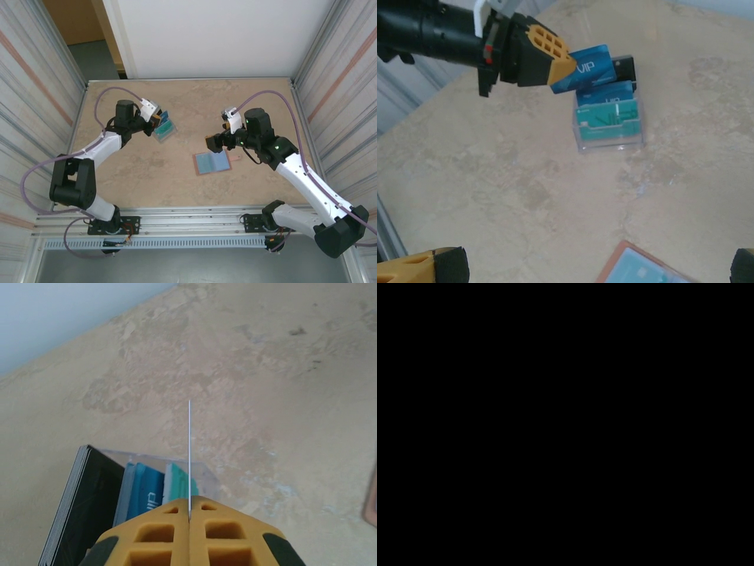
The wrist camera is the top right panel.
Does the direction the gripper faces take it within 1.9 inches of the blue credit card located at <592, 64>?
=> yes
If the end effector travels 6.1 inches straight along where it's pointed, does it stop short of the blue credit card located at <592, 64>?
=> yes
